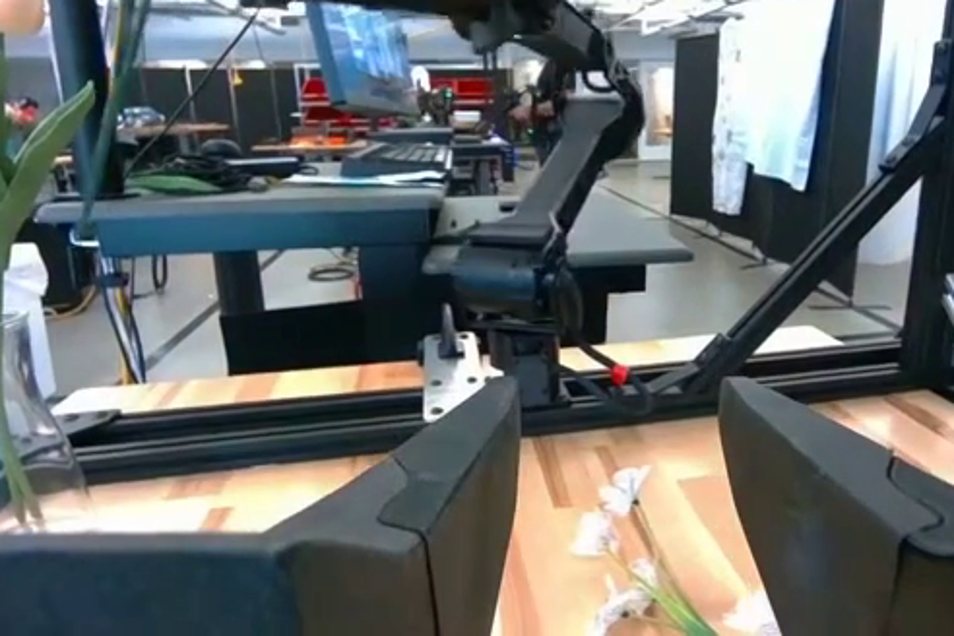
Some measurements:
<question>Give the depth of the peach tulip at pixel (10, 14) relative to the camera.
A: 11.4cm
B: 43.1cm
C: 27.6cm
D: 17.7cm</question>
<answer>C</answer>
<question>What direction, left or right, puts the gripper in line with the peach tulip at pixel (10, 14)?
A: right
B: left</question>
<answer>B</answer>
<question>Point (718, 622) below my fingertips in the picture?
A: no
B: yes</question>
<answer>B</answer>
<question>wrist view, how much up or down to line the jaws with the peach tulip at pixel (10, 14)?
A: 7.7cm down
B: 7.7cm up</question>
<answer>B</answer>
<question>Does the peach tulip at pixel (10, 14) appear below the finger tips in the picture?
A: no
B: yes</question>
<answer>A</answer>
